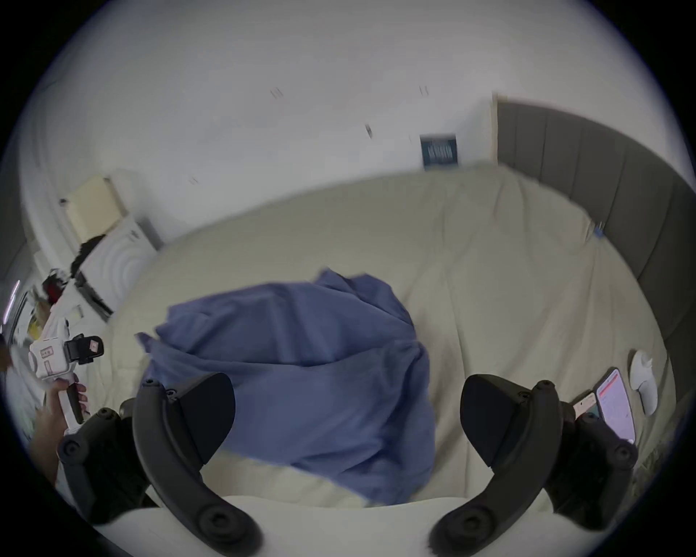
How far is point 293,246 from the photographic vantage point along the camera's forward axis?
0.525 m

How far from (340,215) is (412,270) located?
1.038ft

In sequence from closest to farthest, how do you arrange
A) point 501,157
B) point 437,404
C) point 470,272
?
1. point 437,404
2. point 470,272
3. point 501,157

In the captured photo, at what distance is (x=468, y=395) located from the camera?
65 mm

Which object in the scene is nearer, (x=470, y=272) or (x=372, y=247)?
(x=470, y=272)

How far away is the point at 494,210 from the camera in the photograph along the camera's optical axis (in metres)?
0.420

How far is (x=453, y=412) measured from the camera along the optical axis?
0.191 meters

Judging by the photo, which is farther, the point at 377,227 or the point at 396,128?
the point at 396,128

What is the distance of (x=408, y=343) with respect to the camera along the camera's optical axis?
22.2 cm

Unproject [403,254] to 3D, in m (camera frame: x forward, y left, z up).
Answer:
(0.396, -0.110, 0.048)

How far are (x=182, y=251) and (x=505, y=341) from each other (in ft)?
4.049

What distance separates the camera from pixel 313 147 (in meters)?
0.800

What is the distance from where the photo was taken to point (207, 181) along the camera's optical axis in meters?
0.887

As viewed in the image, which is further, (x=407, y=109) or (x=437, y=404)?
(x=407, y=109)

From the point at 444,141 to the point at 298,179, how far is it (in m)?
0.718

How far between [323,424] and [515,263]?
400 millimetres

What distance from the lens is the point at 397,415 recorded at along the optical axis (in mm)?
175

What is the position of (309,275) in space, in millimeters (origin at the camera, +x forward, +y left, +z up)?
(421, 79, 6)

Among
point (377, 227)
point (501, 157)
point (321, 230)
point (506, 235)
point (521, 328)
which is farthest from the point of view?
point (501, 157)

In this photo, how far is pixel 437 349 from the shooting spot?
0.252m

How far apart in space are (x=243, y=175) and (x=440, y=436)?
1190mm

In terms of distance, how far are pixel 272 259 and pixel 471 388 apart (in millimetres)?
513

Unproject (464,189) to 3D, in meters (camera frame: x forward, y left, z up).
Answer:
(0.531, -0.357, 0.275)
